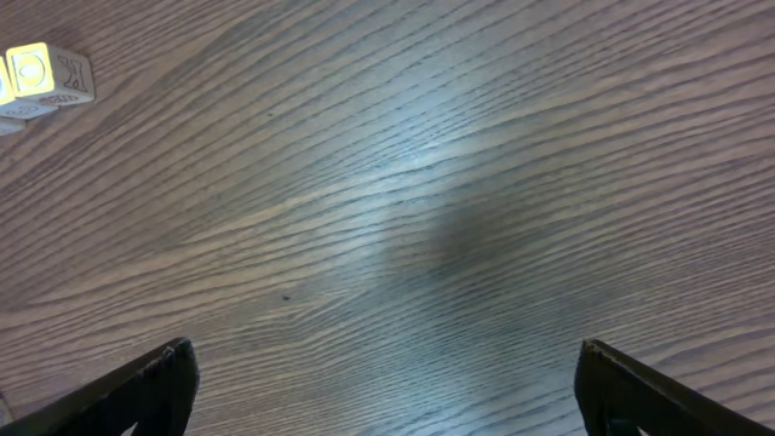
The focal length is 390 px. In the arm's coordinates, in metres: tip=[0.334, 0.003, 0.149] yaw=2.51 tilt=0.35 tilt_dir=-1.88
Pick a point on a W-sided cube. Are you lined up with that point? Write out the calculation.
W-sided cube: pixel (52, 80)
Spot straight below the gripper: (413, 247)
Offset right in the picture ≈ -0.224 m
Offset up in the picture ≈ 0.103 m
Picture right, in the arm's axes = (cos(yaw), sin(yaw)) = (cos(2.51), sin(2.51)) = (-0.807, 0.590)
Picture up, in the arm's axes = (-sin(yaw), cos(yaw)) = (-0.590, -0.807)
Move = offset right × picture right + offset up × picture up = -0.224 × (-0.807, 0.590) + 0.103 × (-0.590, -0.807) = (0.120, -0.215) m
Target = tip + move = (0.334, 0.003) + (0.120, -0.215) = (0.454, -0.212) m
Length of the move = √(0.120² + (-0.215)²) = 0.246 m
Lined up (within 0.02 m)? 0.246 ≥ 0.02, so no
